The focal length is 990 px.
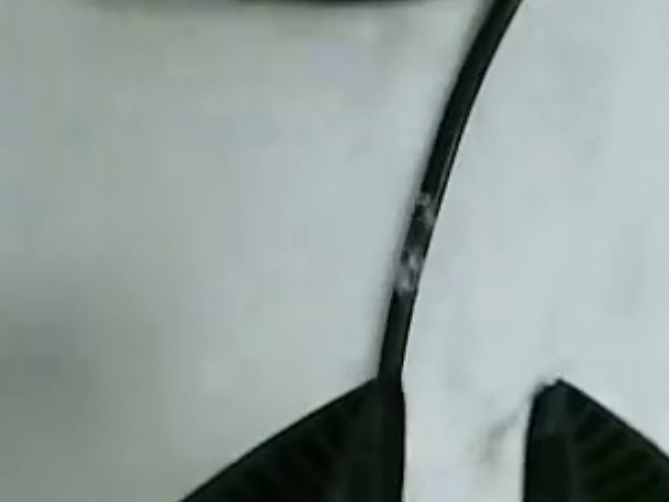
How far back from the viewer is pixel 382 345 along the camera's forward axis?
218mm

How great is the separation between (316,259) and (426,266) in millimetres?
24

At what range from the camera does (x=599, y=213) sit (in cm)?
21.0

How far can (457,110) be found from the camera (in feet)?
0.691

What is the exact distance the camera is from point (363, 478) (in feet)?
0.411

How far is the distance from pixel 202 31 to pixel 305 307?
0.063 meters

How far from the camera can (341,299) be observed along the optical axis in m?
0.218

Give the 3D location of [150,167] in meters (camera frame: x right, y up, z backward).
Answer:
(-0.039, 0.018, -0.220)

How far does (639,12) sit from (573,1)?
1.4cm

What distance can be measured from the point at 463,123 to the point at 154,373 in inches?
3.42

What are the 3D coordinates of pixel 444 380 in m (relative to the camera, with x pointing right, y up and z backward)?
(0.024, -0.029, -0.217)

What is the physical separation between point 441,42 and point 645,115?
47mm

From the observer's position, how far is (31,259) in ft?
0.736

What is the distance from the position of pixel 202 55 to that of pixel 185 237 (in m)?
0.039

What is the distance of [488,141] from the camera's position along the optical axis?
0.212 metres

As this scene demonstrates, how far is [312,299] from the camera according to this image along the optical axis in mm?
219

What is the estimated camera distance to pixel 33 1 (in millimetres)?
221

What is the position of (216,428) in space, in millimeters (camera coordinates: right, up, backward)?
(-26, -39, -223)
